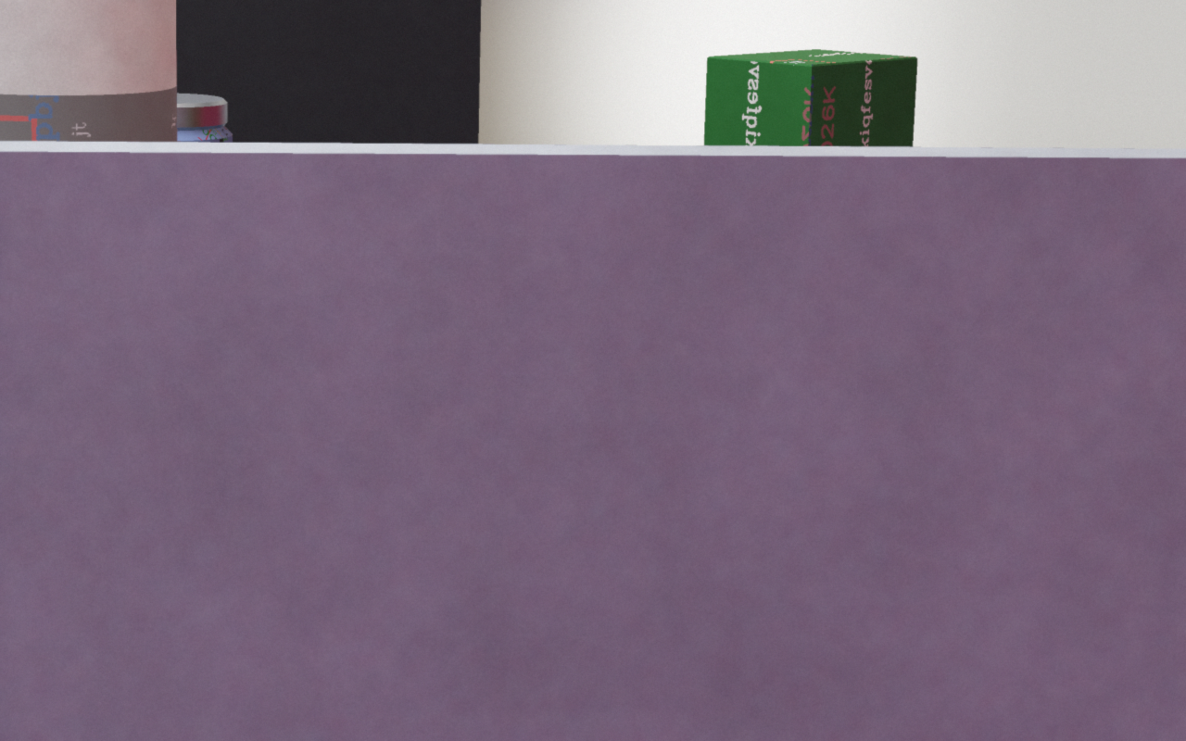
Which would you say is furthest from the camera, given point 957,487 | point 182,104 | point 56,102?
point 182,104

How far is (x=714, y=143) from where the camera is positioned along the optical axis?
1.087 metres

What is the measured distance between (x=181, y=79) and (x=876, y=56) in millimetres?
1486

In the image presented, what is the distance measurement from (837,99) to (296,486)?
1.920 feet

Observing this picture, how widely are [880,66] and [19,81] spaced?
17.87 inches

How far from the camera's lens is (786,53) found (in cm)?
111.7

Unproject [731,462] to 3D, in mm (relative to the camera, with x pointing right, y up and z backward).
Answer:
(33, -22, -551)

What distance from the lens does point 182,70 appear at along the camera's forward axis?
8.105 feet

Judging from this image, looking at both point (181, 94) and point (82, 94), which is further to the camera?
point (181, 94)

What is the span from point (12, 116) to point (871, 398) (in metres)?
0.358

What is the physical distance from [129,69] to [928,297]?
0.350m

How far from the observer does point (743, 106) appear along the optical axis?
1074mm

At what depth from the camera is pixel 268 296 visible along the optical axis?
522mm

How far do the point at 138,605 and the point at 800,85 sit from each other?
0.587 m

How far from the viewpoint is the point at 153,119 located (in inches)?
31.83

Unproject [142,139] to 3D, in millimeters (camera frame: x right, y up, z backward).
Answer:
(-155, 80, -805)

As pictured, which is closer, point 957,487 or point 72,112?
point 957,487

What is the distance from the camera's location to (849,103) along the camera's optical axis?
1077 millimetres

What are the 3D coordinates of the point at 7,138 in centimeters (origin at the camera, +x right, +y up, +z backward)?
(-19.6, 7.8, -78.5)

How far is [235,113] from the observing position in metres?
2.490

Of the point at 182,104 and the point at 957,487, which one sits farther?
the point at 182,104

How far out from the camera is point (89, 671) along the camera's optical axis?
531 millimetres

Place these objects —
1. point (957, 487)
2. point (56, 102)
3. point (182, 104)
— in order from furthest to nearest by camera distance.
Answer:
point (182, 104), point (56, 102), point (957, 487)
